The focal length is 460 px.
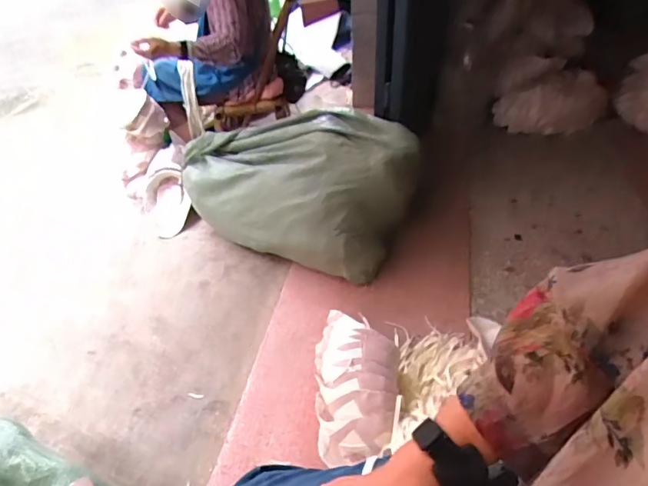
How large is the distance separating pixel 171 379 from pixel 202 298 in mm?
284

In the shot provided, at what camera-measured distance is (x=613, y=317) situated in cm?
30.3

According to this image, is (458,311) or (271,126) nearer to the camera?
(458,311)

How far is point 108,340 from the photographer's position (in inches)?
47.96

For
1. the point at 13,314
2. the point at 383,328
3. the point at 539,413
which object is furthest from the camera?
the point at 13,314

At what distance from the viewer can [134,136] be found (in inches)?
65.64

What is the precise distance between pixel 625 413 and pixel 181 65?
1697mm

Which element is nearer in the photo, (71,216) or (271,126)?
(271,126)

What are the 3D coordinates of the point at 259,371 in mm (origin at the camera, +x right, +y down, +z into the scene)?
(-158, 311, 1104)

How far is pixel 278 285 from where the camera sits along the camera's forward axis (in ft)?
4.361

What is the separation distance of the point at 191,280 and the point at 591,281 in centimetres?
123.2

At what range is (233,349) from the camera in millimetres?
1184

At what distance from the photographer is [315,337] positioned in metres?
1.184

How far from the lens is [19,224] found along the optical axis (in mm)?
1796

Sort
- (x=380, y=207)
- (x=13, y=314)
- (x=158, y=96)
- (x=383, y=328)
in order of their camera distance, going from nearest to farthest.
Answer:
1. (x=383, y=328)
2. (x=380, y=207)
3. (x=13, y=314)
4. (x=158, y=96)

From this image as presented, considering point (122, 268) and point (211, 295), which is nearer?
point (211, 295)

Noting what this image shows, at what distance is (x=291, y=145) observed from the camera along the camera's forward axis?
51.98 inches

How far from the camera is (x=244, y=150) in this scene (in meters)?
1.394

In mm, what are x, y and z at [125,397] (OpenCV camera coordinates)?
(-485, 376, 1089)

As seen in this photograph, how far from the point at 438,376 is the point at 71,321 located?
110.1 centimetres

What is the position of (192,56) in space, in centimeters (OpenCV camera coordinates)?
(-44.1, -62.4, 150.3)

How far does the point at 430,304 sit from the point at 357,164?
421 millimetres

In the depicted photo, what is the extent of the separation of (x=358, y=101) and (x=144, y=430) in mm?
1951
